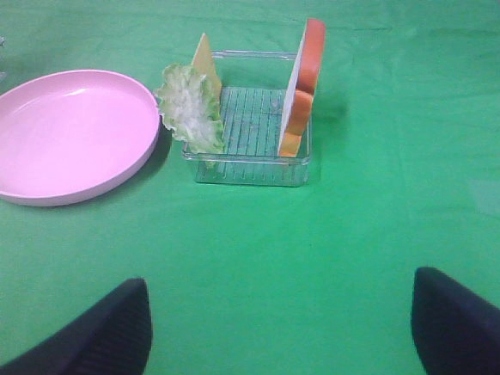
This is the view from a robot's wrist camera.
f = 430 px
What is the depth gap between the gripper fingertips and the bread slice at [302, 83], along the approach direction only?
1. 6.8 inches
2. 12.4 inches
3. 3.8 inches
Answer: 2
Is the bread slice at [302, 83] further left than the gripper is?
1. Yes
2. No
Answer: 2
